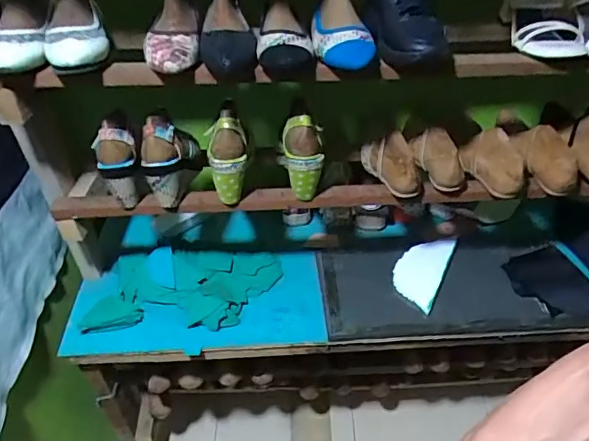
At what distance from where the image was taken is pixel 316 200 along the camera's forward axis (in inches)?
34.70

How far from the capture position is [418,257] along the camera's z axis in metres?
1.09

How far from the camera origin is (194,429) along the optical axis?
4.748 feet

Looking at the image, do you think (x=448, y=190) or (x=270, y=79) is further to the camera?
(x=448, y=190)

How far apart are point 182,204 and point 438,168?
463 millimetres

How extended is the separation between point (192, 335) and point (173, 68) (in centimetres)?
52.2

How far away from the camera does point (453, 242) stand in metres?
1.12

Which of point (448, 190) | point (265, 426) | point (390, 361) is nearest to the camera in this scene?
point (448, 190)

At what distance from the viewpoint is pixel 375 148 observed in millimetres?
969

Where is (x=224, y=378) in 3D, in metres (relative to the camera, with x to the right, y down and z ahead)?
(-0.160, 0.364, 1.128)

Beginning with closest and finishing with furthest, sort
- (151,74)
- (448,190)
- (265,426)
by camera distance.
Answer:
(151,74) → (448,190) → (265,426)

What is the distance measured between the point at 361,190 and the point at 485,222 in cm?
49.4

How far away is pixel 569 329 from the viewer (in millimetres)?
991

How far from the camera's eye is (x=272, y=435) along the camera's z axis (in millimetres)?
1452

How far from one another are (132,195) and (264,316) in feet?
1.19

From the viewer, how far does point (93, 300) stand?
102.7cm

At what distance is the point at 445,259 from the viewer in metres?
1.07

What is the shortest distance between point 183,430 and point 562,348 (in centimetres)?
108.8

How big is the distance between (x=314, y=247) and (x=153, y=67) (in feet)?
2.03

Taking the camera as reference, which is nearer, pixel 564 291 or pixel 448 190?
pixel 448 190

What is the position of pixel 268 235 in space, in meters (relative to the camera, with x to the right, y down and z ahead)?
(-0.065, 0.039, 1.239)

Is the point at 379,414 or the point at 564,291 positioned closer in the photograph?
the point at 564,291

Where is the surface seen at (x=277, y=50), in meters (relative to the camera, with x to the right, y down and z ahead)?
(-0.023, -0.230, 0.662)
